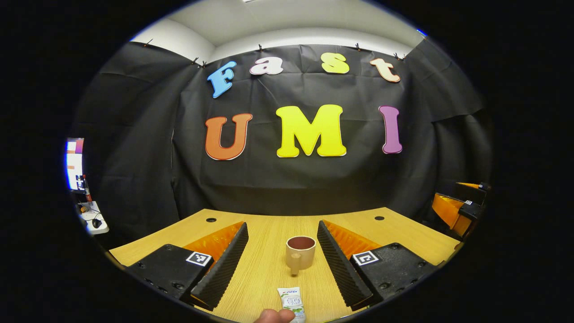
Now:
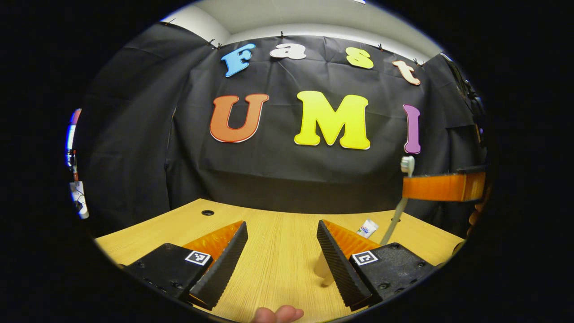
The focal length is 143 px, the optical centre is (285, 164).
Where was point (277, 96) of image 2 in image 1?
[259, 114]
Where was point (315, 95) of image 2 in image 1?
[292, 110]
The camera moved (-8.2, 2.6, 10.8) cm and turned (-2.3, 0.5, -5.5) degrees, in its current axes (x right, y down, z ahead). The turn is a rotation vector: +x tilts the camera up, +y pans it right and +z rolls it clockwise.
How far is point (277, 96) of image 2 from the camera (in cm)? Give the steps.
Same point in image 1: (259, 114)
Lens distortion: too large to triangulate
Depth ≈ 65.3 cm
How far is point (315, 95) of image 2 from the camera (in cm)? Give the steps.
Same point in image 1: (292, 110)
Lens distortion: too large to triangulate
Depth ≈ 61.7 cm
